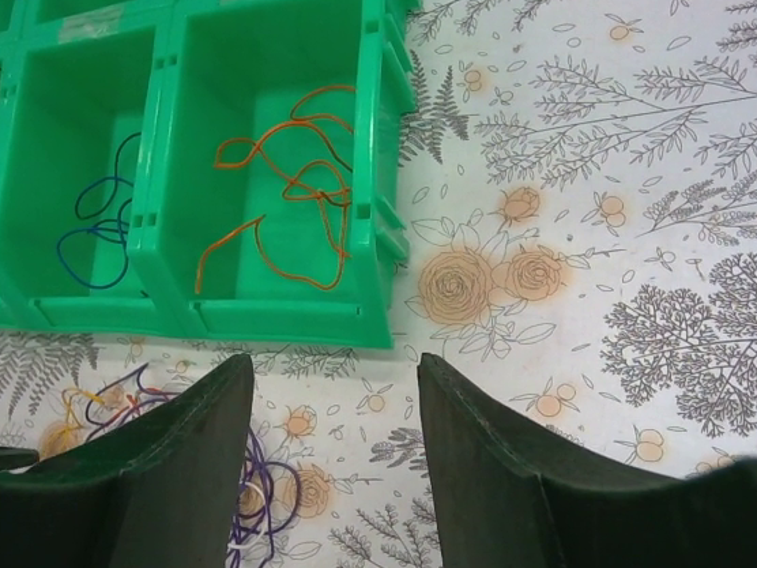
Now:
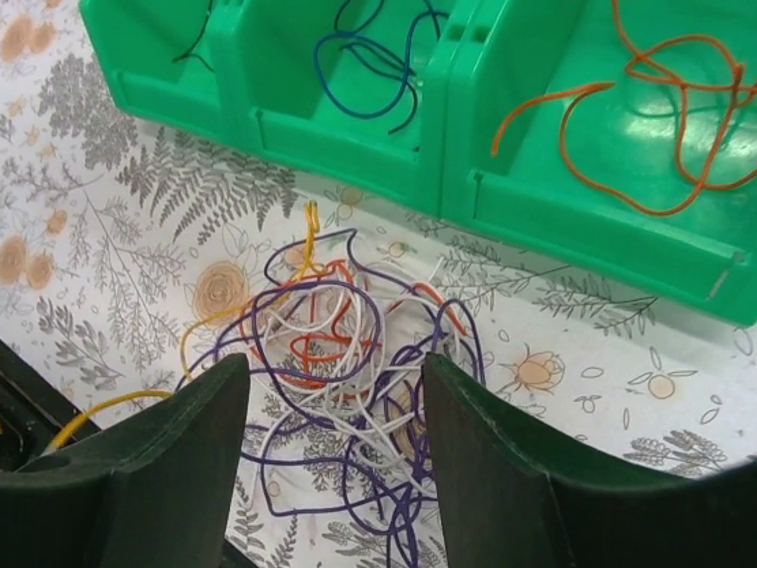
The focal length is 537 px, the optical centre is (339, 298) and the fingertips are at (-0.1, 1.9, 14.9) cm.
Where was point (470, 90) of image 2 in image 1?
[158, 257]
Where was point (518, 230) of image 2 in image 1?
[238, 333]
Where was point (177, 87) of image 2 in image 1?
out of view
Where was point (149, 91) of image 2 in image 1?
out of view
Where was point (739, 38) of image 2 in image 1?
[342, 156]
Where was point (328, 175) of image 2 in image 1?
[107, 331]
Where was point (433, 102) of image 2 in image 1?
[142, 269]
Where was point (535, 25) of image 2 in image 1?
[199, 192]
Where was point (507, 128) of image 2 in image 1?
[204, 268]
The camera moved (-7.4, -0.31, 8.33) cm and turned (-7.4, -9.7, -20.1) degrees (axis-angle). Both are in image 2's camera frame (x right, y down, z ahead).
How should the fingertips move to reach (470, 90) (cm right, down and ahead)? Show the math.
In image 1: (158, 257)
Lens distortion: small
With the camera's turn undone = (158, 257) rotated by (7.4, 9.7, 20.1) degrees = (286, 147)
Disparity in x = 286 - 470 = -184 px
Pixels from centre = 286 - 339 = -53 px
Depth = (focal length · move right - pixels from centre · move ahead) / disparity = (537 · (-7.4) - (-53) · 8.33) / (-184) = (-3973.8 - (-441.49)) / (-184) = -3532.31 / (-184) = 19.2 cm
Right of the camera = (x - centre x) · depth / focal length = (470 - 339) · 19.2 / 537 = 4.7 cm
Down from the camera = (y - centre y) · depth / focal length = (90 - 298) · 19.2 / 537 = -7.4 cm
From the fingertips = (right, down, depth) - fingertips = (4.7, -7.4, 19.2) - (-0.1, 1.9, 14.9) = (4.8, -9.3, 4.3) cm
Would closing now pinch that exact spot? no
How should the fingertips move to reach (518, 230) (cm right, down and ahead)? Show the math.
In image 1: (238, 333)
Lens distortion: small
With the camera's turn undone = (238, 333) rotated by (7.4, 9.7, 20.1) degrees = (334, 244)
Disparity in x = 334 - 518 = -184 px
Pixels from centre = 334 - 339 = -5 px
Depth = (focal length · move right - pixels from centre · move ahead) / disparity = (537 · (-7.4) - (-5) · 8.33) / (-184) = (-3973.8 - (-41.65)) / (-184) = -3932.15 / (-184) = 21.4 cm
Right of the camera = (x - centre x) · depth / focal length = (518 - 339) · 21.4 / 537 = 7.1 cm
Down from the camera = (y - centre y) · depth / focal length = (230 - 298) · 21.4 / 537 = -2.7 cm
From the fingertips = (right, down, depth) - fingertips = (7.1, -2.7, 21.4) - (-0.1, 1.9, 14.9) = (7.2, -4.6, 6.5) cm
Would closing now pinch that exact spot? no
